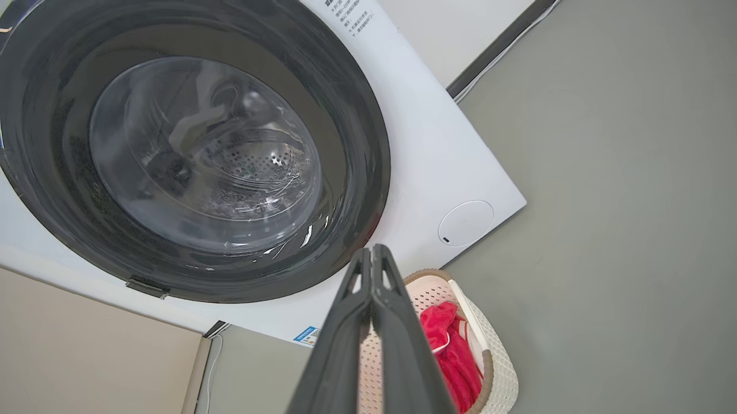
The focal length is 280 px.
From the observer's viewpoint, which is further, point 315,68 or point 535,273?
point 535,273

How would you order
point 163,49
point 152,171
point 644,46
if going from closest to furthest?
1. point 163,49
2. point 152,171
3. point 644,46

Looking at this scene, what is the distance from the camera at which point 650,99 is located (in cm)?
46.0

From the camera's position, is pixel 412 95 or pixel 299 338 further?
pixel 299 338

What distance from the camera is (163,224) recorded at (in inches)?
17.01

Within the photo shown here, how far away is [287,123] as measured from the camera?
0.380 metres

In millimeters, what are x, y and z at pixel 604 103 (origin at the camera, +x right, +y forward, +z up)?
(454, 520, 203)

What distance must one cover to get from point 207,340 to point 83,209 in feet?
4.252

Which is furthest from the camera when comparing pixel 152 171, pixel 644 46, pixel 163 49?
pixel 644 46

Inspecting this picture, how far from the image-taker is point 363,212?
1.429 ft

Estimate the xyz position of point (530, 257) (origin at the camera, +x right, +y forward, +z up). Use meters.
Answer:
(0.282, 0.484, -0.085)

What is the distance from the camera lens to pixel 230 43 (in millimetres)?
284

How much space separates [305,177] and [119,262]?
312mm

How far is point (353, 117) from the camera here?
34.3cm

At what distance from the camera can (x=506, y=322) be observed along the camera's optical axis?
1.505ft

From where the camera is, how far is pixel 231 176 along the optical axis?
0.426m

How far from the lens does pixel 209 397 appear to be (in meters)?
1.163

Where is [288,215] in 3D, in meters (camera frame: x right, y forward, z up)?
(-0.131, 0.465, -0.012)

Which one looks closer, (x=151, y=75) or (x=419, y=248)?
(x=151, y=75)

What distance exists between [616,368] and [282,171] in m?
0.517

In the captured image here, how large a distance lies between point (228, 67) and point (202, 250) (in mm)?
294

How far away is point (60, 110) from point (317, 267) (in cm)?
38.5

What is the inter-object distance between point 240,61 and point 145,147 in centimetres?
19.4
